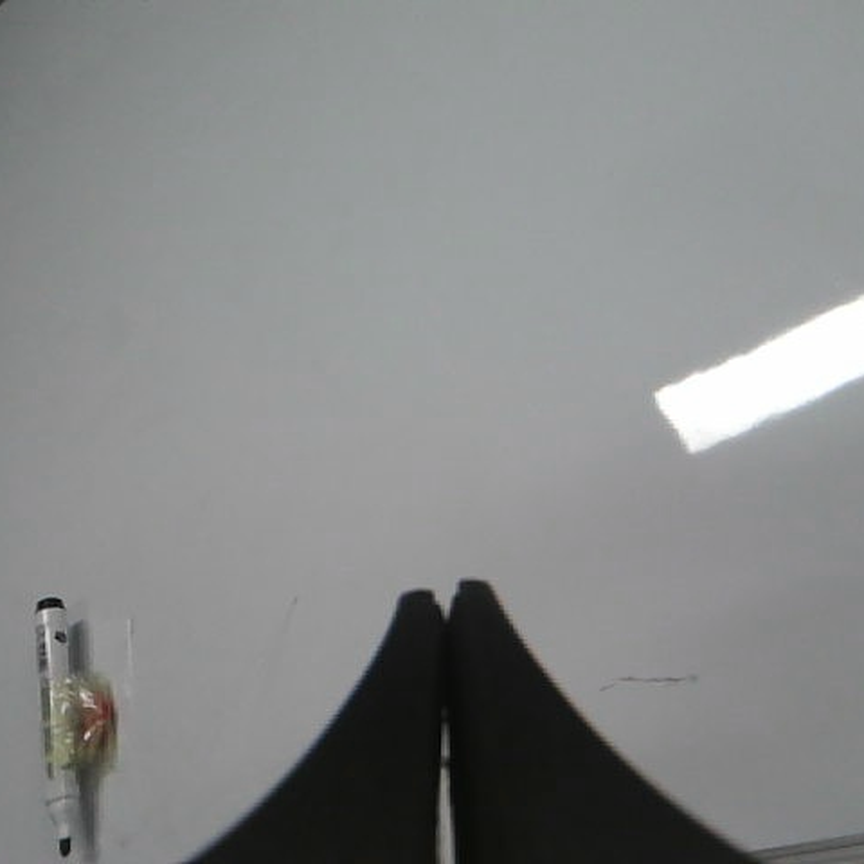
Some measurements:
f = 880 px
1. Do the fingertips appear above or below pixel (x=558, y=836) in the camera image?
Above
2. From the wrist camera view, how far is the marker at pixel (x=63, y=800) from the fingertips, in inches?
Around 16.3 inches
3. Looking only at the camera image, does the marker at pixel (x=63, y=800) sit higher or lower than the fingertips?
Lower
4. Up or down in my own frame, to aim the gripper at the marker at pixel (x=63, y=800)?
Down
